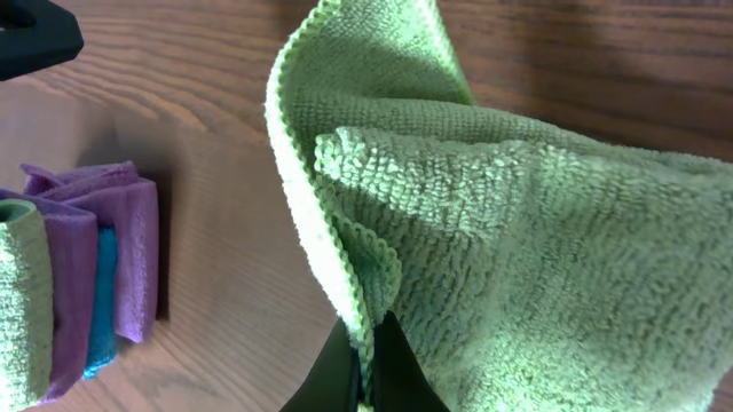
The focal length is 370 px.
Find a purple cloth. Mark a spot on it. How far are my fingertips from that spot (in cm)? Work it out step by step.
Where the fingertips would meet: pixel (362, 341), depth ≈ 9.5 cm
Purple cloth: pixel (70, 222), depth ≈ 25.2 cm
Forward = object depth - fingertip depth = 25.2 - 9.5 = 15.7 cm
Right of the fingertips ≈ -20.0 cm
Down from the fingertips ≈ -2.3 cm
Straight-line distance = sqrt(forward^2 + right^2 + down^2) = sqrt(15.7^2 + (-20.0)^2 + (-2.3)^2) = 25.5 cm
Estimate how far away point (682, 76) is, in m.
0.146
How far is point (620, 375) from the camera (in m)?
0.107
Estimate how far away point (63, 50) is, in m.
0.141
